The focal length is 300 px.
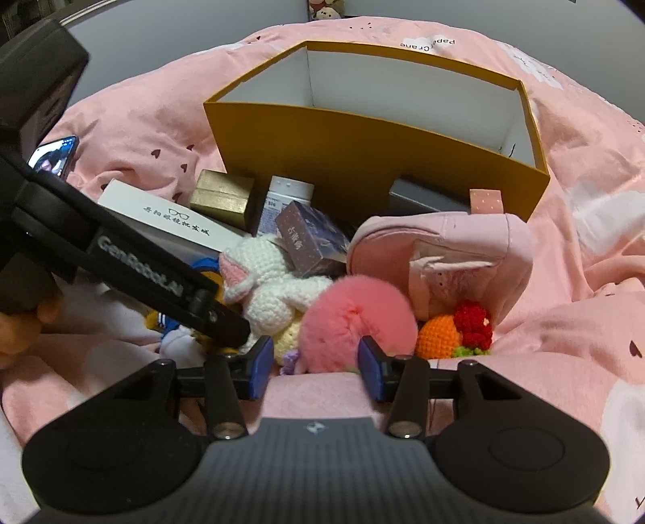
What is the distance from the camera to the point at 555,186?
27.4 cm

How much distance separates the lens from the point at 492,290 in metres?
0.165

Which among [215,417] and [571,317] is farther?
[571,317]

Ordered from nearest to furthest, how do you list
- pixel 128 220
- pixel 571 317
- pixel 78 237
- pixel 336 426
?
pixel 336 426
pixel 78 237
pixel 571 317
pixel 128 220

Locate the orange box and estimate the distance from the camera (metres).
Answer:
(379,161), 0.215 metres

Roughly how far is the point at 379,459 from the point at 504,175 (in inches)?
7.74

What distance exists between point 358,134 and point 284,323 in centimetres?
14.6

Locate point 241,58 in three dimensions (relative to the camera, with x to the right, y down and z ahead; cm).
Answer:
(-12.3, -35.7, 40.1)

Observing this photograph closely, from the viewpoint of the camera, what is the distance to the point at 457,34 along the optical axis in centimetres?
61.1

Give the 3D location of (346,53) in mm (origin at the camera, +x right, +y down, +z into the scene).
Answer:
(41, -287, 319)

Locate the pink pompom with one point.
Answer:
(355, 319)

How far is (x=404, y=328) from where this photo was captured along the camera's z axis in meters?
0.172

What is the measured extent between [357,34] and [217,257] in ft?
2.743

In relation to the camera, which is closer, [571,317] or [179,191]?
[571,317]

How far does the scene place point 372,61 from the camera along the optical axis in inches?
12.39

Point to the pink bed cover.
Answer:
[585,202]

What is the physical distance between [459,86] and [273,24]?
6.151 feet

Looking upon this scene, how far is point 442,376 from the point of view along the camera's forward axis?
87mm

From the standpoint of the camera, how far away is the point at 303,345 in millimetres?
177

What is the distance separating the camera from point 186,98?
30.8 cm
